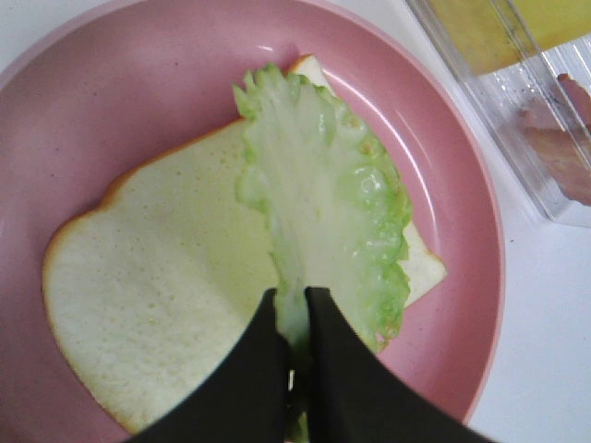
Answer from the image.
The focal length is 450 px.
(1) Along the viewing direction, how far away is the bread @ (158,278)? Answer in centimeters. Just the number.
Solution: 15
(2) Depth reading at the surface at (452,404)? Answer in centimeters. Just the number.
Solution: 19
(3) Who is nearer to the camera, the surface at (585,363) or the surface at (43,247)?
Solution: surface at (43,247)
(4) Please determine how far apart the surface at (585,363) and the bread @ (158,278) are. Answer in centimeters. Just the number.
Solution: 24
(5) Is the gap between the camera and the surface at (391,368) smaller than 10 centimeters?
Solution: No.
